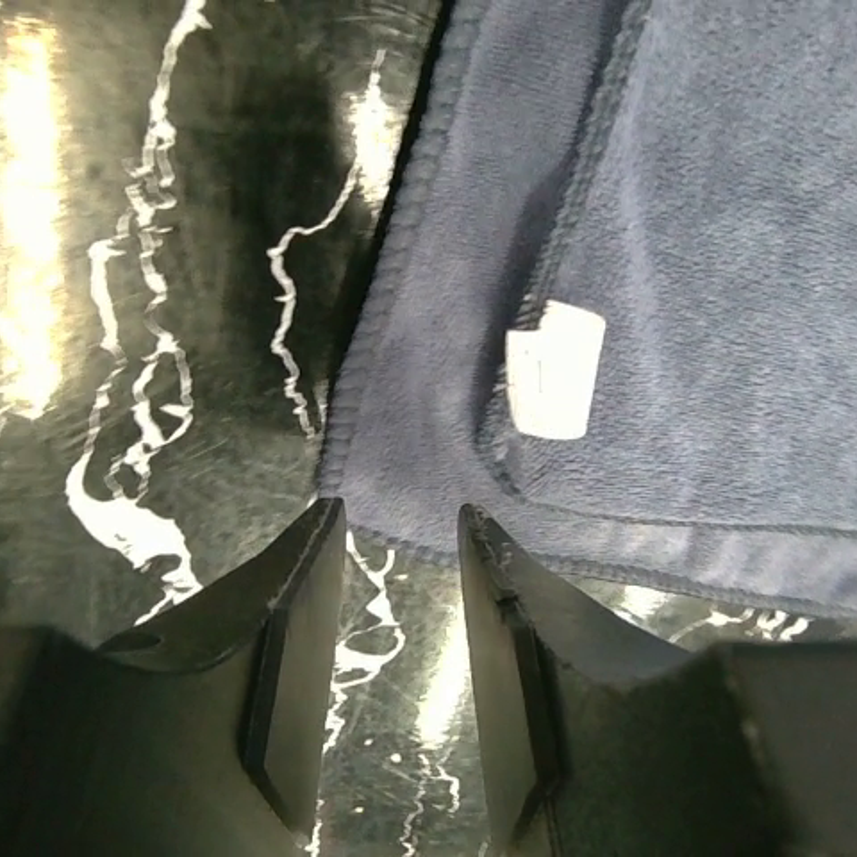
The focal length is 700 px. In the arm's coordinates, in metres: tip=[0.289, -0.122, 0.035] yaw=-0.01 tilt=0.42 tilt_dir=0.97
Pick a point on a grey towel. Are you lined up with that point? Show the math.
Grey towel: pixel (741, 183)
Going straight down, the gripper lands at: (376, 461)
Gap right in the picture ~ 0.083 m
Gap up in the picture ~ 0.063 m
Picture right, in the arm's axes = (cos(yaw), sin(yaw)) = (cos(-0.01), sin(-0.01)) = (1.000, -0.010)
Picture up, in the arm's axes = (-sin(yaw), cos(yaw)) = (0.010, 1.000)
Move = gap right * picture right + gap up * picture up = 0.083 * (1.000, -0.010) + 0.063 * (0.010, 1.000) = (0.084, 0.062) m
Target = tip + move = (0.289, -0.122) + (0.084, 0.062) = (0.373, -0.060) m
Distance to move = sqrt(0.084**2 + 0.062**2) = 0.104 m
Lined up (within 0.02 m)? 0.104 >= 0.02, so no
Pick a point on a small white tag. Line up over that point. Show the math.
Small white tag: pixel (552, 361)
Going straight down, the gripper lands at: (376, 461)
Gap right in the picture ~ 0.036 m
Gap up in the picture ~ 0.029 m
Picture right, in the arm's axes = (cos(yaw), sin(yaw)) = (cos(-0.01), sin(-0.01)) = (1.000, -0.010)
Picture up, in the arm's axes = (-sin(yaw), cos(yaw)) = (0.010, 1.000)
Move = gap right * picture right + gap up * picture up = 0.036 * (1.000, -0.010) + 0.029 * (0.010, 1.000) = (0.036, 0.029) m
Target = tip + move = (0.289, -0.122) + (0.036, 0.029) = (0.325, -0.093) m
Distance to move = sqrt(0.036**2 + 0.029**2) = 0.046 m
Lined up before moving (within 0.02 m)? 0.046 >= 0.02, so no
